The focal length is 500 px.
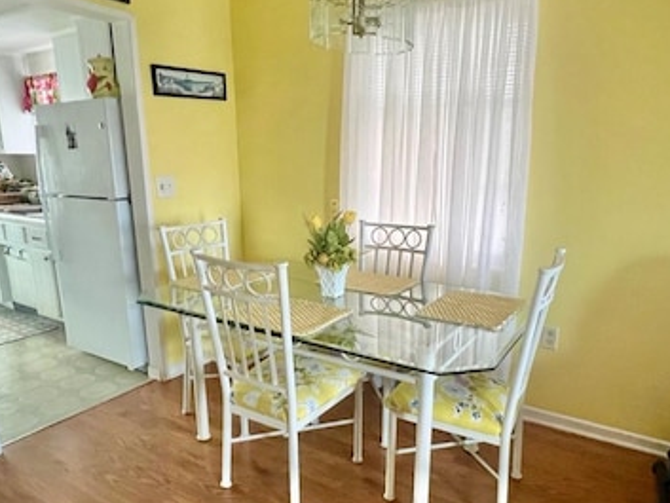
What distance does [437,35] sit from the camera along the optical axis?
249 cm

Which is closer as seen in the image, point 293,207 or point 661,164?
point 661,164

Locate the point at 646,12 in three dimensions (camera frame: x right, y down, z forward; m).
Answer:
(1.28, -0.97, 2.05)

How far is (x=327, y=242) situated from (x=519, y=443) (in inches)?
46.6

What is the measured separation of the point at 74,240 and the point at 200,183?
0.87 meters

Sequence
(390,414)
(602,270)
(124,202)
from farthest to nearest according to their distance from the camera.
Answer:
(124,202)
(602,270)
(390,414)

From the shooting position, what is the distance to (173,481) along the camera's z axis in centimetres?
210

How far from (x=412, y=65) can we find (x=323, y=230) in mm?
1053

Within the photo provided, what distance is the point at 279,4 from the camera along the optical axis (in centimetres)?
307

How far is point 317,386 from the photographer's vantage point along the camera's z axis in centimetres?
193

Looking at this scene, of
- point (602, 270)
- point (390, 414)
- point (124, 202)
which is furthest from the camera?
point (124, 202)

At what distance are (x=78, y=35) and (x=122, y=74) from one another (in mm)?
644

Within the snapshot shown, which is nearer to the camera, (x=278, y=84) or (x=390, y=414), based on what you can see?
(x=390, y=414)

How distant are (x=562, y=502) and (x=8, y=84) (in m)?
5.56

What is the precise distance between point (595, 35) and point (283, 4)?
5.77ft

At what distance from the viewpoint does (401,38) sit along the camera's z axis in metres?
1.95

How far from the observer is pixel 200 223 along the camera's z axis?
3054mm

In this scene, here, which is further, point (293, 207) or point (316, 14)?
point (293, 207)

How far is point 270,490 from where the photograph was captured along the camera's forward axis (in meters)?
2.02

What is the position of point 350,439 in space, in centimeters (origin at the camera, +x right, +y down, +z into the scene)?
(8, 93, 239)

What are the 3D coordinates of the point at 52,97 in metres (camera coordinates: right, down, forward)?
(-2.55, -1.38, 4.71)

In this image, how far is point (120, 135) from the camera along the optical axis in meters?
2.92

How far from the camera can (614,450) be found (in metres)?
2.24
